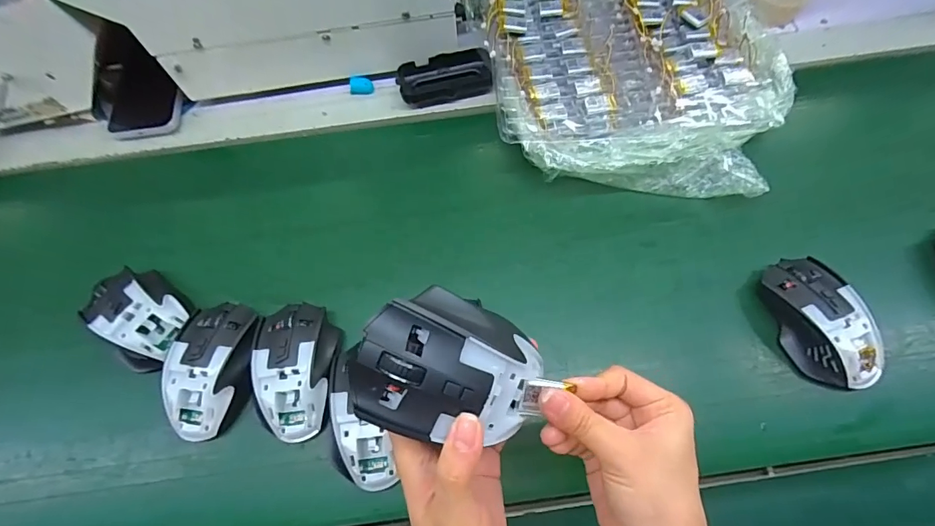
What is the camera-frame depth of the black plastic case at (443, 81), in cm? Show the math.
Opposite edges: (397, 84), (491, 64)
Actual size across the line of sight: about 10.9 cm
Size in pixels = sqrt((491 - 397)^2 + (84 - 64)^2) = 96 px
Focal length: about 440 px
Distance = focal length * actual size / size in pixels = 440 * 10.9 / 96 = 50.0 cm
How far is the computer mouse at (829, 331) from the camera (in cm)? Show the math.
Opposite edges: (796, 258), (854, 389)
Actual size across the line of sight: about 12.3 cm
Size in pixels = sqrt((854 - 796)^2 + (389 - 258)^2) = 143 px
Distance = focal length * actual size / size in pixels = 440 * 12.3 / 143 = 37.8 cm
